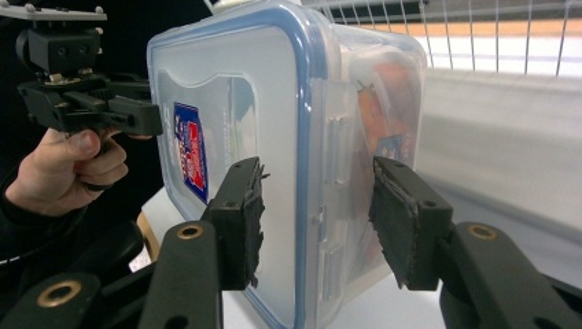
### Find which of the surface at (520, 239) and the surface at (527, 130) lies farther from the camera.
The surface at (527, 130).

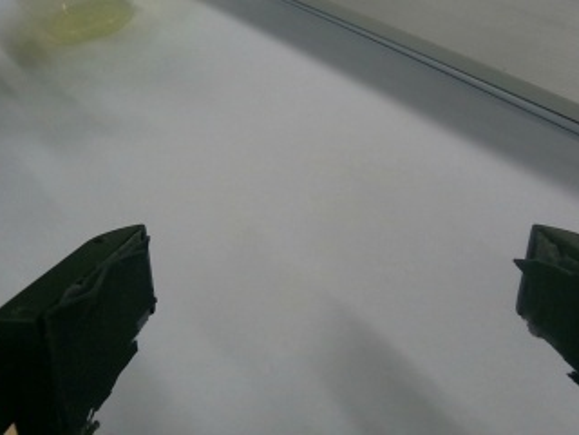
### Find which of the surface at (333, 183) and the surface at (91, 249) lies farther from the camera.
The surface at (333, 183).

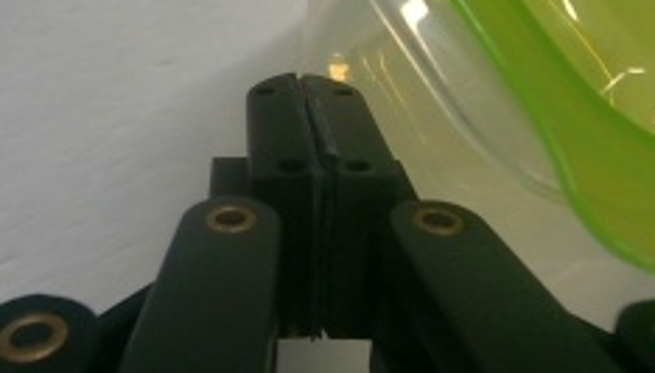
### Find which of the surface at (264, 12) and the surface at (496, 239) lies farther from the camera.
The surface at (264, 12).

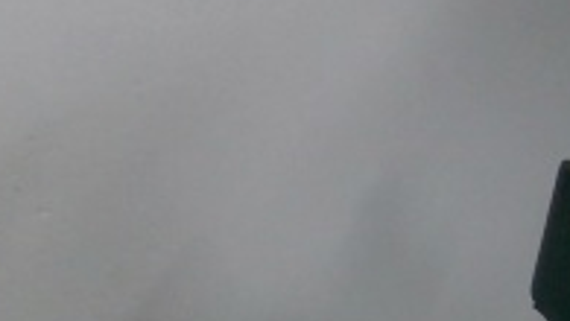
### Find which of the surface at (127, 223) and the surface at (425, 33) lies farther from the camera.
The surface at (425, 33).

